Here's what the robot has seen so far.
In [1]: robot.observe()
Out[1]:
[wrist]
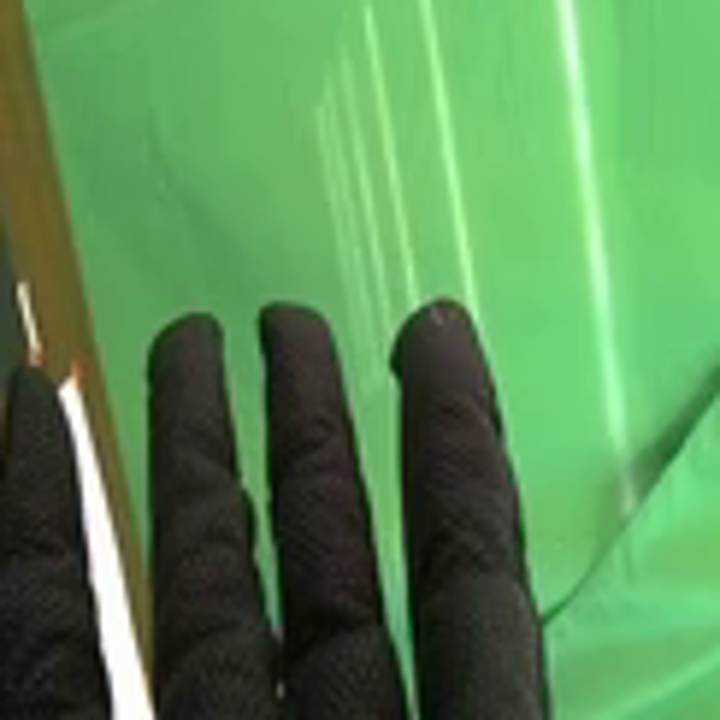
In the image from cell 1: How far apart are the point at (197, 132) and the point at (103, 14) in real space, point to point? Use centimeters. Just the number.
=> 9.2
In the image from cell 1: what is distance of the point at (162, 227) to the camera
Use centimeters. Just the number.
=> 56.5
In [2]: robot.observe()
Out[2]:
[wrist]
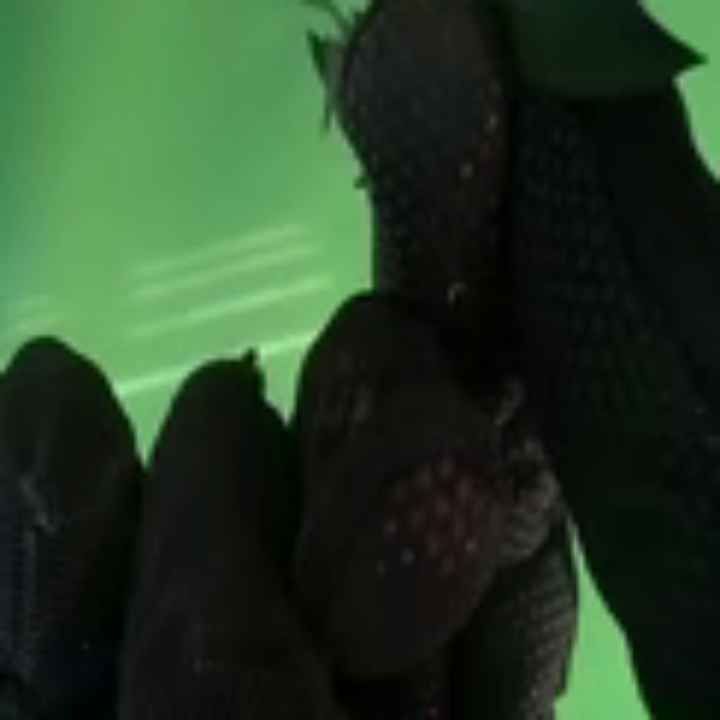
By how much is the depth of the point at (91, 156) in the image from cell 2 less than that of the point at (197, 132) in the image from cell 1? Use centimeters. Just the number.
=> 11.9
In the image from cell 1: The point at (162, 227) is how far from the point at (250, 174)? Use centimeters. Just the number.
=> 8.1
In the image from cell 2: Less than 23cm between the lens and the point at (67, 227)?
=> No
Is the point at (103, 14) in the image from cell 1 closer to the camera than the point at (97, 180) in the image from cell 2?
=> No
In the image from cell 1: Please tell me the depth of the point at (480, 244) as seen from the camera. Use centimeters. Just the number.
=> 61.0
